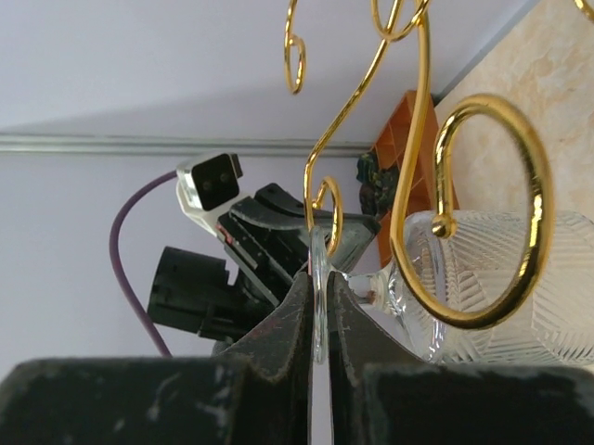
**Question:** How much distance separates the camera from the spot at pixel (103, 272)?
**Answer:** 0.805 metres

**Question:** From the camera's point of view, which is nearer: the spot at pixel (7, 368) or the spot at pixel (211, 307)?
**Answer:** the spot at pixel (211, 307)

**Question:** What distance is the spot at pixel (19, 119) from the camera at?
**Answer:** 0.767 metres

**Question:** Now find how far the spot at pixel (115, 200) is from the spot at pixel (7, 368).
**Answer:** 0.346 metres

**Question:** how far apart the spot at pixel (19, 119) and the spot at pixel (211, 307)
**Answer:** 0.630 metres

